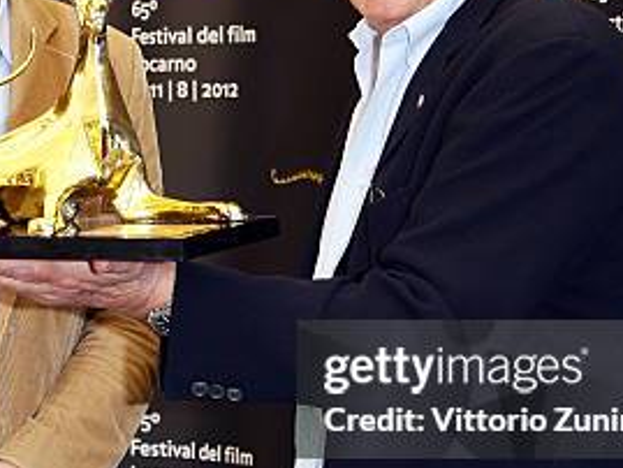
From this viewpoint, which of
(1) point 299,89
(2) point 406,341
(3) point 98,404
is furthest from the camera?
(1) point 299,89

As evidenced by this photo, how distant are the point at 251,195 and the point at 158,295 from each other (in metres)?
1.66

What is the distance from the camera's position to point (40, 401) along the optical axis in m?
2.09

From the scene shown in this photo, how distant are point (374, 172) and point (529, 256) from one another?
250mm

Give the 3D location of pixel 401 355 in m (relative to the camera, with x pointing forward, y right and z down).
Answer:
(1.69, 0.09, 0.12)

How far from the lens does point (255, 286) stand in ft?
5.59

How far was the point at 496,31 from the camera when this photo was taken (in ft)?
5.76

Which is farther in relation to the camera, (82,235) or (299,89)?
(299,89)

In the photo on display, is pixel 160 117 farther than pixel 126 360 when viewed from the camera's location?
Yes

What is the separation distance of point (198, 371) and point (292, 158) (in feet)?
5.57

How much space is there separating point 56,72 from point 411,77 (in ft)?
1.64

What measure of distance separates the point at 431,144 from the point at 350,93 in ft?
5.25

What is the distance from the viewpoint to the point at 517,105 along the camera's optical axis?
1676mm

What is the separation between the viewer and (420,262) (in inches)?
64.7

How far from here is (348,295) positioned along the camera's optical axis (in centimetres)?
167

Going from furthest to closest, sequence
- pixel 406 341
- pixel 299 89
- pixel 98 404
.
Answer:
pixel 299 89
pixel 98 404
pixel 406 341

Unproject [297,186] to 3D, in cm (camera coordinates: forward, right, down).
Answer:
(338, -3, -9)

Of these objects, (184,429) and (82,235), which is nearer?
(82,235)

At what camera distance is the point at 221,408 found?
3441 mm

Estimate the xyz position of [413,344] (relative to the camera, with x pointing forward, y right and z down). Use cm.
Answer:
(167, 10, 10)

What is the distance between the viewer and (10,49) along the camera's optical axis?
2118 millimetres

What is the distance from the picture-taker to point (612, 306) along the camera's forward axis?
5.80 feet

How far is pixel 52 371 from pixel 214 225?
0.41 m
